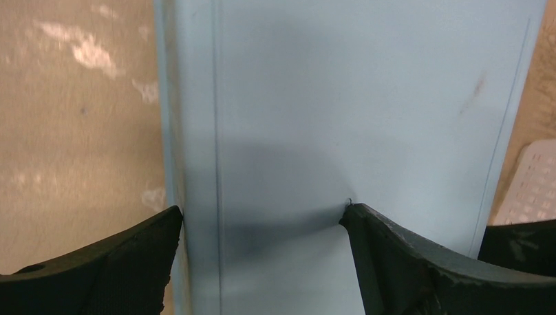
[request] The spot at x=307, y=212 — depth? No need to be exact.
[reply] The depth is 14 cm.
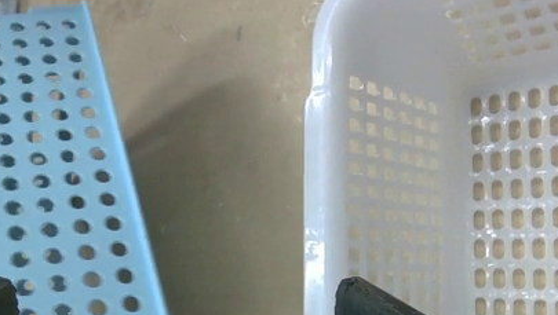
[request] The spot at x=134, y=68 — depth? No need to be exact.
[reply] The depth is 50 cm.
